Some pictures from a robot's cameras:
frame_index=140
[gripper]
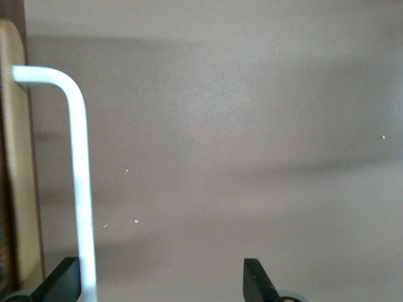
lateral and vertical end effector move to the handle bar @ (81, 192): 3.8 centimetres to the left and 5.5 centimetres up
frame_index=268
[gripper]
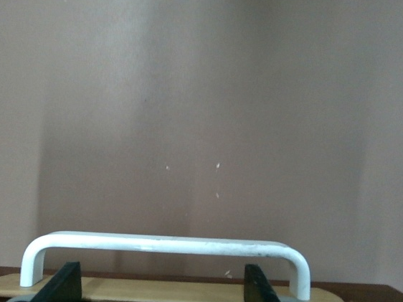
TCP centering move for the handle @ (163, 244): 0.1 centimetres to the right and 2.2 centimetres up
